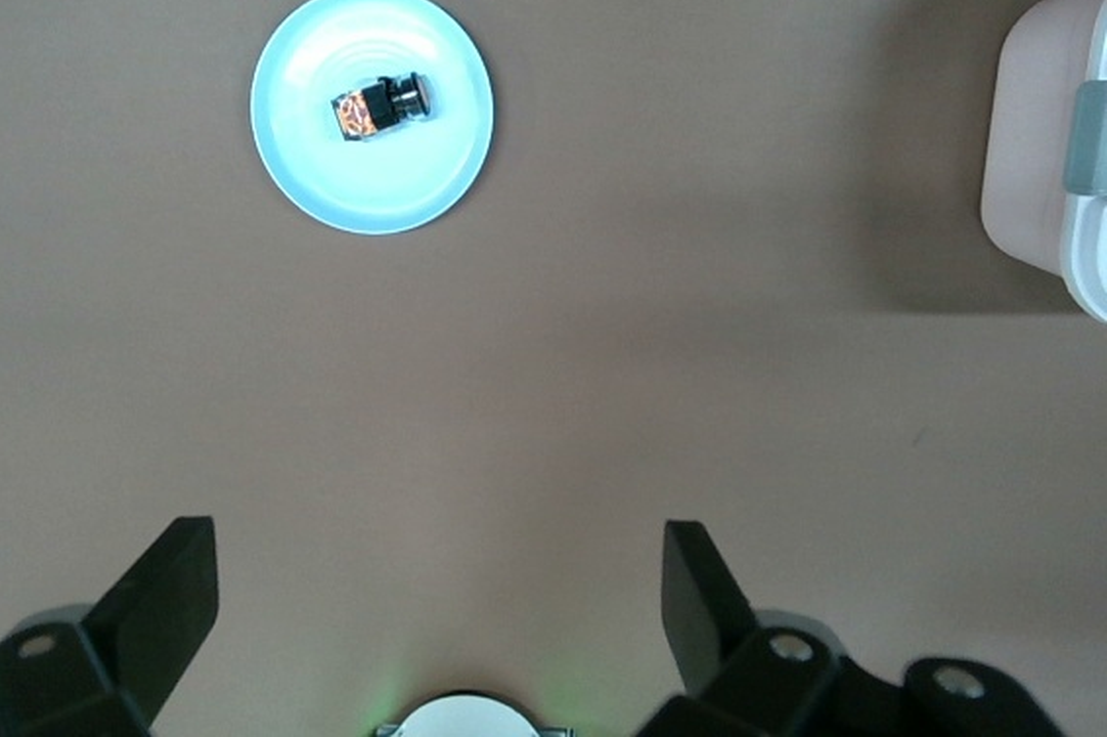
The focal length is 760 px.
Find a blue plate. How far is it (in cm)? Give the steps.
Pixel: (392, 180)
Opposite edges: (251, 110), (491, 110)
Size in pixels = 491 - 251 = 240 px
Actual size ≈ 18.4 cm
Distance from the camera = focal length × actual size / size in pixels = 760 × 18.4 / 240 = 58.3 cm
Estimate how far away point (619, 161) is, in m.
0.591
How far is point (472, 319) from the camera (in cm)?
62.6
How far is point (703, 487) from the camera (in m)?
0.652
